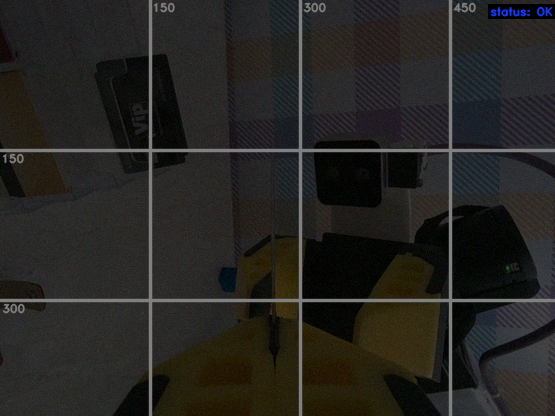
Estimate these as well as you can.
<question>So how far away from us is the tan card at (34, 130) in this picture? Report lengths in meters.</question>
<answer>Close to 0.239 m.</answer>
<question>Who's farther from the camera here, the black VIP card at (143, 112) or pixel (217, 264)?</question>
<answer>That's pixel (217, 264).</answer>
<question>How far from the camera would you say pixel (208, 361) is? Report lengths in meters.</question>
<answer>0.069 m.</answer>
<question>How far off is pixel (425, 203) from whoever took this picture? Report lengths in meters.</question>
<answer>Depth: 0.685 m.</answer>
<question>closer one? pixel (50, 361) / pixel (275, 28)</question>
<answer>Pixel (50, 361), I think.</answer>
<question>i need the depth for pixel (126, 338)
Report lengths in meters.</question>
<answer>It's about 0.401 m away.</answer>
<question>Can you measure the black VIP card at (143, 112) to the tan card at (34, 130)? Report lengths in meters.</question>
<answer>0.080 m or so.</answer>
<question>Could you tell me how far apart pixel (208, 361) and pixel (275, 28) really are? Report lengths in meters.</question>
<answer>Straight line: 0.788 m.</answer>
